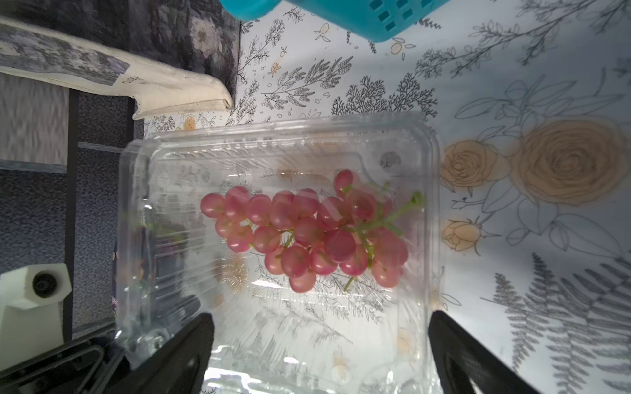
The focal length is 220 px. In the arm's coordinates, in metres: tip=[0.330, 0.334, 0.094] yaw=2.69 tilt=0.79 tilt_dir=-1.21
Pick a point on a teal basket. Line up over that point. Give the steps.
Teal basket: pixel (375, 19)
Where the gripper would land: (385, 279)
Error right in the image ≈ 0.009 m, ignoring height (the point only appears left of the landing spot because of the viewpoint)
Error up in the image ≈ 0.151 m
Image right, in the arm's axes = (cos(yaw), sin(yaw)) = (cos(2.69), sin(2.69)) = (-0.900, 0.436)
Image up, in the arm's axes = (-sin(yaw), cos(yaw)) = (-0.436, -0.900)
Move = error right × image right + error up × image up = 0.009 × (-0.900, 0.436) + 0.151 × (-0.436, -0.900) = (-0.074, -0.132) m
Target = tip + move = (0.330, 0.334) + (-0.074, -0.132) = (0.256, 0.202) m
Distance to move = √((-0.074)² + (-0.132)²) = 0.151 m
Already lined up (within 0.02 m)? 0.151 ≥ 0.02, so no
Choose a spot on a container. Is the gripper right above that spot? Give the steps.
Container: pixel (331, 339)
Where the gripper would land: (385, 279)
Error right in the image ≈ -0.048 m
Error up in the image ≈ -0.055 m
Image right, in the arm's axes = (cos(yaw), sin(yaw)) = (cos(2.69), sin(2.69)) = (-0.900, 0.436)
Image up, in the arm's axes = (-sin(yaw), cos(yaw)) = (-0.436, -0.900)
Move = error right × image right + error up × image up = -0.048 × (-0.900, 0.436) + (-0.055) × (-0.436, -0.900) = (0.067, 0.029) m
Target = tip + move = (0.330, 0.334) + (0.067, 0.029) = (0.397, 0.363) m
Distance to move = √(0.067² + 0.029²) = 0.073 m
Lined up (within 0.02 m)? 0.073 ≥ 0.02, so no
